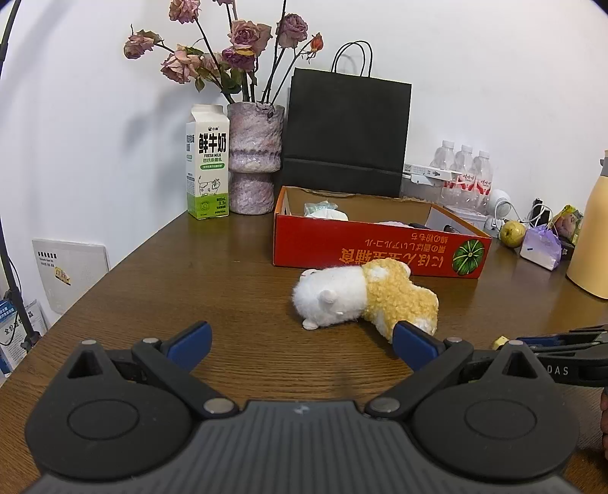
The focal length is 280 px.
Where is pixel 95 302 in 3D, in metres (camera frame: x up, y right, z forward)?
(-0.054, -0.231, 0.253)

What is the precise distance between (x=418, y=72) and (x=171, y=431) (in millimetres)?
805

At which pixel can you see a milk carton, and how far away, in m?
(207, 163), 0.517 m

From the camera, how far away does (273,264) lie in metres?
0.379

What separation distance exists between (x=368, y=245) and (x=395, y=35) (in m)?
0.594

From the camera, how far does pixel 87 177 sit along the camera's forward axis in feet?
2.195

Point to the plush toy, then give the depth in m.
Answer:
(365, 300), 0.253 m

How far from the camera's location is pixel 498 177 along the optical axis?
67.7 centimetres

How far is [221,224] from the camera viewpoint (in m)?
0.535

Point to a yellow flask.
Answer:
(593, 236)

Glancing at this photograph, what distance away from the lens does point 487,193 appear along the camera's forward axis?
2.115ft

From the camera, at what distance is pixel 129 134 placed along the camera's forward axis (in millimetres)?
632

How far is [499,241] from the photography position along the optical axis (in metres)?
0.630

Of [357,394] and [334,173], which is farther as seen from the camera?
[334,173]

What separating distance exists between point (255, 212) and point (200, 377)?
17.98 inches

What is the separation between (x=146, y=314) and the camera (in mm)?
251

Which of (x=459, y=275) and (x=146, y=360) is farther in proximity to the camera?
(x=459, y=275)

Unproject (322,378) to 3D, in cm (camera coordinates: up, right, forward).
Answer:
(-9.6, 1.5, 20.4)

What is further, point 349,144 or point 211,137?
point 349,144

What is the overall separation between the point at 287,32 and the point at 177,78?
214 mm
